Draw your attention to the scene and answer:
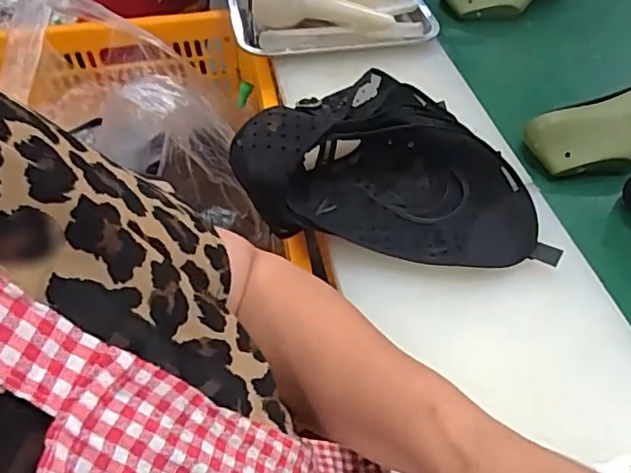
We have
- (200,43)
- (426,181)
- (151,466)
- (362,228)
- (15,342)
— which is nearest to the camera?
(15,342)

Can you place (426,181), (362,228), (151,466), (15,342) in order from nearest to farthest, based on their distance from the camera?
(15,342)
(151,466)
(362,228)
(426,181)

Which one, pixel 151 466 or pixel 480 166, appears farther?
pixel 480 166

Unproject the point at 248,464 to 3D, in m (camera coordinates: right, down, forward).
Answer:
(-0.028, 0.102, 0.276)

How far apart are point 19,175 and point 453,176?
1.520 ft

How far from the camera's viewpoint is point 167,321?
274mm

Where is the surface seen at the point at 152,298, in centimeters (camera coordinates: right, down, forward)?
(-7.0, 2.6, 26.9)

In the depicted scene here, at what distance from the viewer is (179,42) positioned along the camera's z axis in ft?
3.280

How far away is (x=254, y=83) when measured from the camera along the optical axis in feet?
3.340

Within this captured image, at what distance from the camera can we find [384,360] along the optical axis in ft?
1.004

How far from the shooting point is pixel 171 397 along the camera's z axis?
0.847 ft

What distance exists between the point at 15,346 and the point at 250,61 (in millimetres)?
850

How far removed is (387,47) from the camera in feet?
2.622

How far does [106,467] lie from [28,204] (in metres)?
0.102

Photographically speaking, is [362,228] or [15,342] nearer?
[15,342]

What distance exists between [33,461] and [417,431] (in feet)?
0.507

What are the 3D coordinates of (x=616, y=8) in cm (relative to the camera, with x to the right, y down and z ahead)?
(55.4, -41.9, 93.7)

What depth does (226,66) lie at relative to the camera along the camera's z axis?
102.0 centimetres

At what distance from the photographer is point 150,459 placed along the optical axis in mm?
245

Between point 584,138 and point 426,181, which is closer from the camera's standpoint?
point 426,181

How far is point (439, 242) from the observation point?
1.811 feet

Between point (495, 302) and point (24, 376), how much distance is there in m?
0.408

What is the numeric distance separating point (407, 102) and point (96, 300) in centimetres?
46.8
